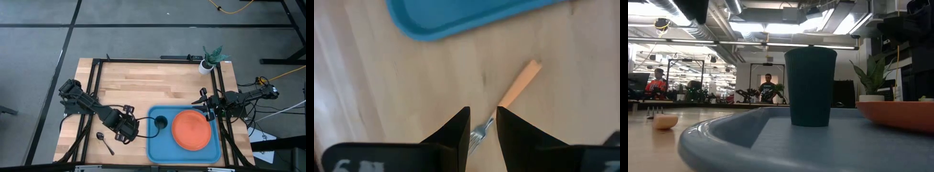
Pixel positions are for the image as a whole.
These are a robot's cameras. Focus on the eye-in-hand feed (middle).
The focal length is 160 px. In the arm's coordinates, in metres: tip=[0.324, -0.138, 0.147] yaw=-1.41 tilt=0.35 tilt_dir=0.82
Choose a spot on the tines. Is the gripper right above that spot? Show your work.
Tines: pixel (478, 136)
Spot straight below the gripper: (494, 92)
Error right in the image: about -0.028 m
Error up in the image: about -0.080 m
Image right, in the arm's axes = (cos(yaw), sin(yaw)) = (cos(-1.41), sin(-1.41)) = (0.160, -0.987)
Image up, in the arm's axes = (-sin(yaw), cos(yaw)) = (0.987, 0.160)
Move = error right * image right + error up * image up = -0.028 * (0.160, -0.987) + (-0.080) * (0.987, 0.160) = (-0.083, 0.015) m
Goal = tip + move = (0.324, -0.138) + (-0.083, 0.015) = (0.241, -0.123) m
Length of the move = sqrt((-0.083)^2 + 0.015^2) = 0.084 m
Lined up (within 0.02 m)? 0.084 >= 0.02, so no
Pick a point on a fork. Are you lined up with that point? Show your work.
Fork: pixel (517, 88)
Spot straight below the gripper: (494, 92)
Error right in the image: about 0.035 m
Error up in the image: about 0.006 m
Image right, in the arm's axes = (cos(yaw), sin(yaw)) = (cos(-1.41), sin(-1.41)) = (0.160, -0.987)
Image up, in the arm's axes = (-sin(yaw), cos(yaw)) = (0.987, 0.160)
Move = error right * image right + error up * image up = 0.035 * (0.160, -0.987) + 0.006 * (0.987, 0.160) = (0.012, -0.034) m
Goal = tip + move = (0.324, -0.138) + (0.012, -0.034) = (0.336, -0.172) m
Length of the move = sqrt(0.012^2 + (-0.034)^2) = 0.036 m
Lined up (within 0.02 m)? 0.036 >= 0.02, so no
